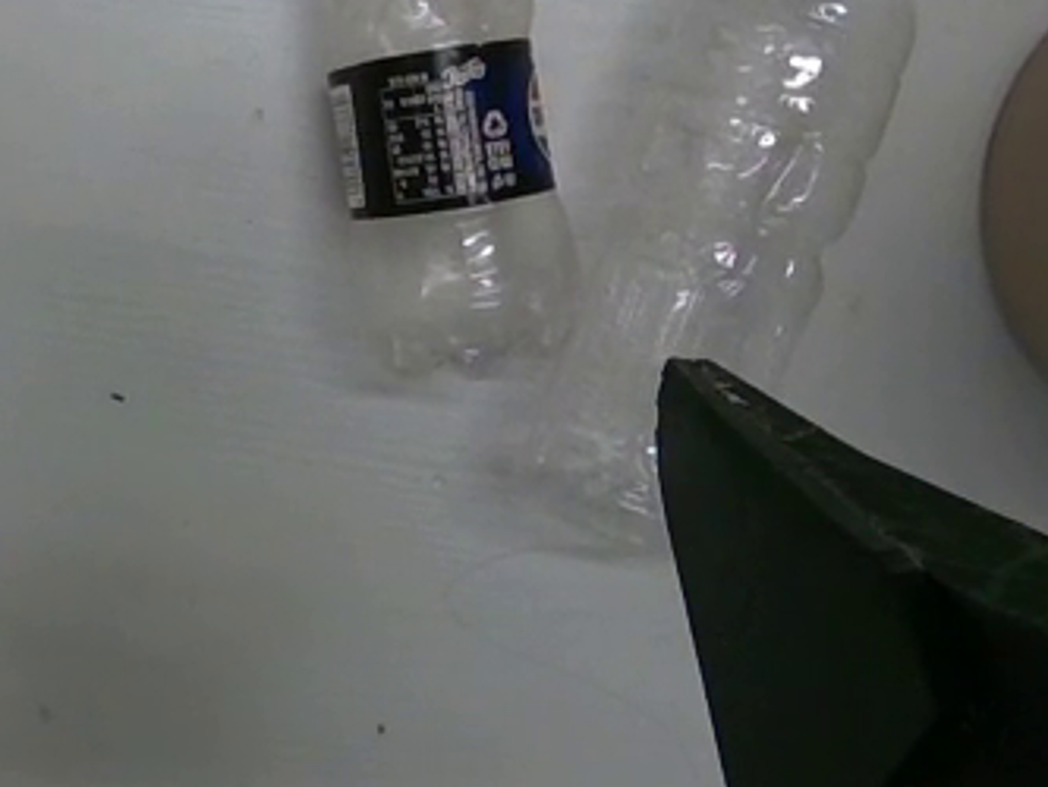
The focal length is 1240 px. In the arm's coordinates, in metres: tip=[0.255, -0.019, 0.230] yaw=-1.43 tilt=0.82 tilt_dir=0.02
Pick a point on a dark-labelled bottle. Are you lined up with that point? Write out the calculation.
Dark-labelled bottle: pixel (439, 140)
Going straight down, the gripper lands at: (243, 248)
Error right in the picture ≈ 0.048 m
Error up in the picture ≈ 0.032 m
Picture right, in the arm's axes = (cos(yaw), sin(yaw)) = (cos(-1.43), sin(-1.43)) = (0.140, -0.990)
Picture up, in the arm's axes = (-sin(yaw), cos(yaw)) = (0.990, 0.140)
Move = error right × picture right + error up × picture up = 0.048 × (0.140, -0.990) + 0.032 × (0.990, 0.140) = (0.038, -0.043) m
New position = tip + move = (0.255, -0.019) + (0.038, -0.043) = (0.293, -0.062) m
Distance to move = √(0.038² + (-0.043)²) = 0.057 m
Lined up (within 0.02 m)? 0.057 ≥ 0.02, so no
